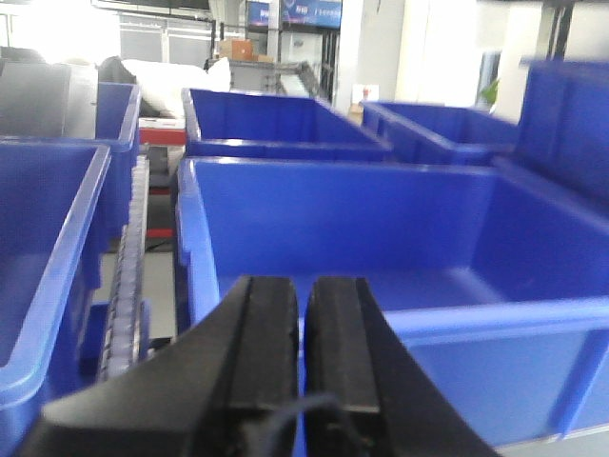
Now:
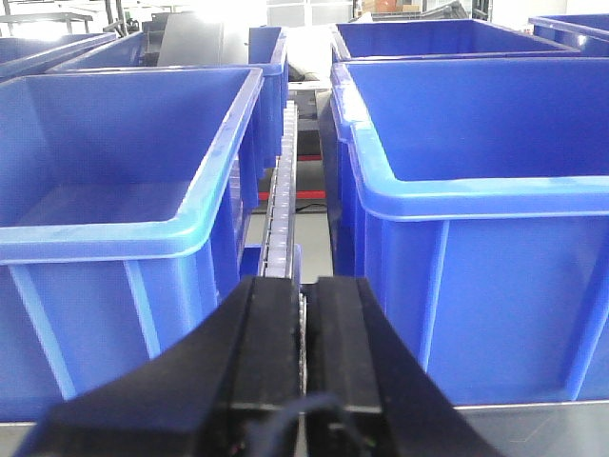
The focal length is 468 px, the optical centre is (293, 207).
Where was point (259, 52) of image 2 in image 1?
[109, 111]
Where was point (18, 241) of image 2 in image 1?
out of view
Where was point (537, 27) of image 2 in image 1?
[365, 112]
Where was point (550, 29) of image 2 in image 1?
[376, 115]
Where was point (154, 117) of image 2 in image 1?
out of view
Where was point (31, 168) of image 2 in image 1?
out of view
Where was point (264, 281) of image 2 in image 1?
on the gripper
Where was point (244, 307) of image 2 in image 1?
on the gripper
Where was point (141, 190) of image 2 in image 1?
out of view
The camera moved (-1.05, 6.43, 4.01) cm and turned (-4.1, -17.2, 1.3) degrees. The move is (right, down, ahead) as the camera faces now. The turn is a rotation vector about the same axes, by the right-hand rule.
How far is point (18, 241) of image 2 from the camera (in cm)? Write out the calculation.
In image 1: out of view, so can't triangulate
Estimated depth ≈ 23.7 cm
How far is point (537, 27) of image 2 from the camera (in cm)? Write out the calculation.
In image 1: (365, 112)
Lens distortion: small
Corrected for the turn = (365, 112) rotated by (4.1, 17.2, -1.3) degrees = (521, 61)
Shift in y = 61 - 27 = 34 px
Pixels from centre = 61 - 207 = -146 px
Depth = (focal length * move down - pixels from centre * move ahead) / shift = (468 * 6.43 - (-146) * 4.01) / 34 = (3009.24 - (-585.46)) / 34 = 3594.7 / 34 = 105.7 cm
